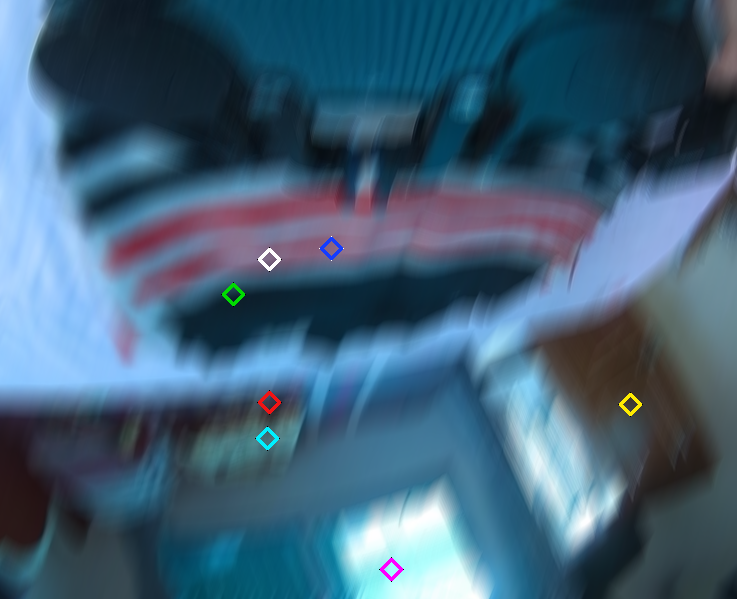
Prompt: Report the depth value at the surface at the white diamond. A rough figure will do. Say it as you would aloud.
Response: Twenty-one centimetres.

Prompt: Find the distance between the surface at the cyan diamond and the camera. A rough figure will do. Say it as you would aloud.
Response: One hundred five centimetres.

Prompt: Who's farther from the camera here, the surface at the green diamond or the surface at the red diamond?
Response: The surface at the red diamond.

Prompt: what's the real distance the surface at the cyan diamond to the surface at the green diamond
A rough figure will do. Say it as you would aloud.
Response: One hundred centimetres.

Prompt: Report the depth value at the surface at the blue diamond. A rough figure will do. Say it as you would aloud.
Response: Twenty-two centimetres.

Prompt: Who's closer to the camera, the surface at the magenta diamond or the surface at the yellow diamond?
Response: The surface at the magenta diamond.

